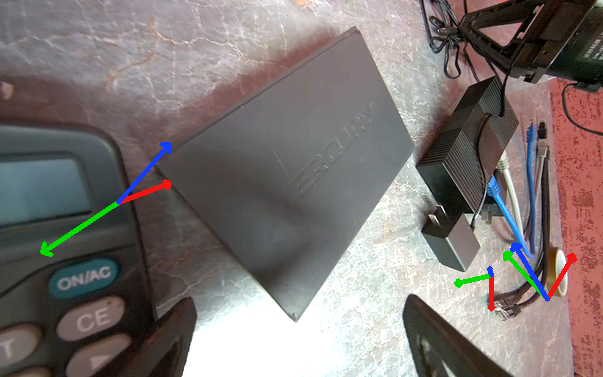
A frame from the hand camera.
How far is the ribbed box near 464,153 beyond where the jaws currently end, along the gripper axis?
about 14.6 cm
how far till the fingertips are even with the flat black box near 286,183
about 4.4 cm
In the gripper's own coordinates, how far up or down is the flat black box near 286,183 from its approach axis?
3.7 cm up
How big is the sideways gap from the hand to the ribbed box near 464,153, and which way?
17.2 cm right
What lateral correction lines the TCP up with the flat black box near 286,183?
0.6 cm left
